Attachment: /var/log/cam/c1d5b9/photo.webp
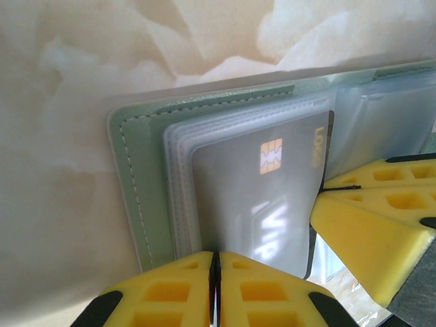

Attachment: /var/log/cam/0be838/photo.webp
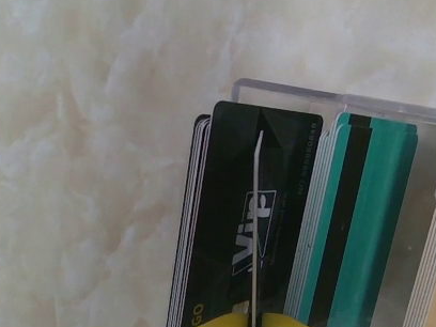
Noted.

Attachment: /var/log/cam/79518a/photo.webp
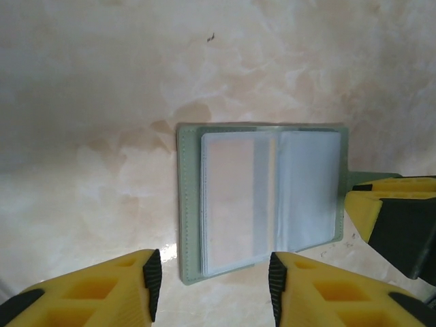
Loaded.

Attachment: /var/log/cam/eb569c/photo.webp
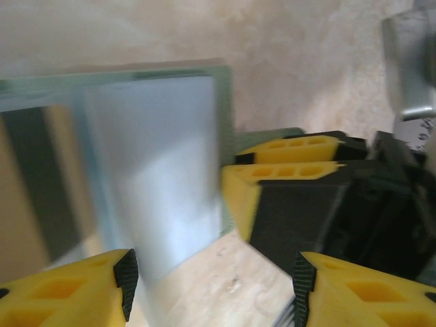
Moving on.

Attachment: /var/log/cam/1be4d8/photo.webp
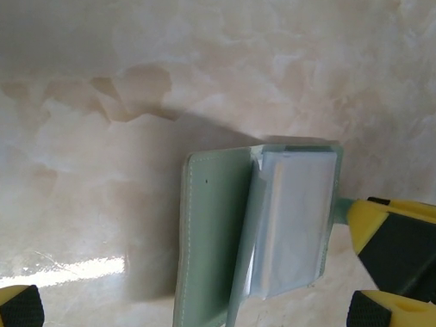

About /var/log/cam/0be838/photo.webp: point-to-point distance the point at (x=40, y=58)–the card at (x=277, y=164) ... 7 in
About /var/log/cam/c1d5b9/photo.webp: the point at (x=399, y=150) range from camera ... 5 in
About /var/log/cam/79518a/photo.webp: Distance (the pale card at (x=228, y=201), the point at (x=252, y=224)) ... 1 in
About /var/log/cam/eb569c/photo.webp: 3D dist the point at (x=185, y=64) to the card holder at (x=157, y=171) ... 2 in
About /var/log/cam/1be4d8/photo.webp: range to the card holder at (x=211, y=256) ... 7 in
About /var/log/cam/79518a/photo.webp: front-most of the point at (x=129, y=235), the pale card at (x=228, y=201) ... The point at (x=129, y=235)
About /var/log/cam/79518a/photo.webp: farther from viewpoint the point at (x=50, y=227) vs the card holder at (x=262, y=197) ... The card holder at (x=262, y=197)
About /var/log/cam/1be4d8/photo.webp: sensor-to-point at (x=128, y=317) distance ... 7 in
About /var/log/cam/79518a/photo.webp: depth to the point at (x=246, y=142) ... 7 in
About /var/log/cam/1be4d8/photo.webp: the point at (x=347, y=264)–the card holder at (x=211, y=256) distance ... 7 in
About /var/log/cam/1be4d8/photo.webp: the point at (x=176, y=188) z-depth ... 7 in
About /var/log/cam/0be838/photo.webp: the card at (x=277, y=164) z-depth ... 6 in
